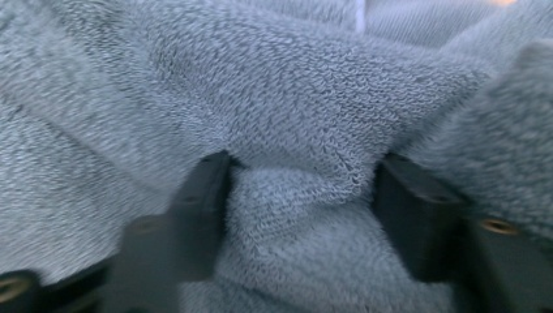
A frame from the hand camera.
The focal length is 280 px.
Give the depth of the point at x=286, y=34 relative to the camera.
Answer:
9.2 centimetres.
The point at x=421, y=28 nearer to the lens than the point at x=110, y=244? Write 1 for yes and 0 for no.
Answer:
0
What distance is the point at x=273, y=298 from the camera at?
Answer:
9.1 centimetres.
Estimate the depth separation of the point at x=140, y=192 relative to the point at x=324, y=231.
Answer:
3.0 centimetres.
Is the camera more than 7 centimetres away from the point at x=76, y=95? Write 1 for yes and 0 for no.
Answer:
1
